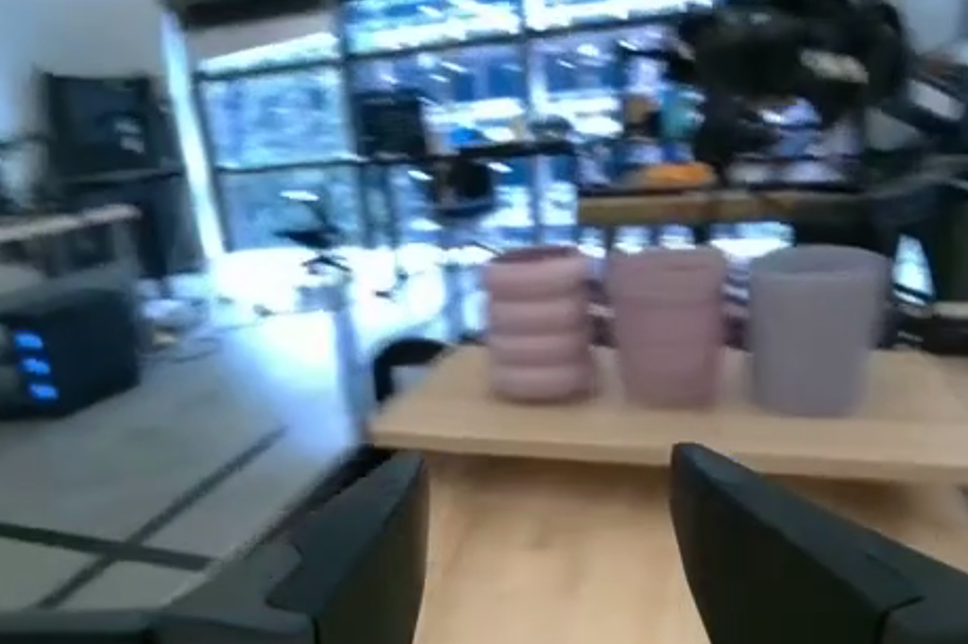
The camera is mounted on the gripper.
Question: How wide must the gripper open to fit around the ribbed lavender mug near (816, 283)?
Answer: It measures about 0.080 m.

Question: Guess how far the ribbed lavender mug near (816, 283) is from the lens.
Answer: About 0.412 m.

